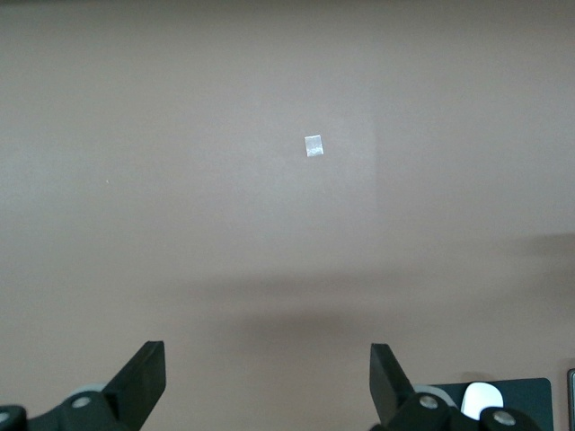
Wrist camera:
I want the one farther from the camera, the spot at pixel <364, 16> or the spot at pixel <163, 369>. The spot at pixel <364, 16>.
From where this photo was taken, how far away is the spot at pixel <266, 54>? ~51.3 cm.
Can you estimate how far the spot at pixel <266, 54> is from the spot at pixel <203, 108>? ~12.3 cm.
I'm checking: the spot at pixel <270, 22> further than 30 cm from the camera? Yes.
What depth would a depth sensor at the camera report for the spot at pixel <30, 288>? ~54.6 cm.
is the spot at pixel <367, 316> further away than 93 cm from cam No.
What depth does the camera see the spot at pixel <203, 108> at? ~52.1 cm.
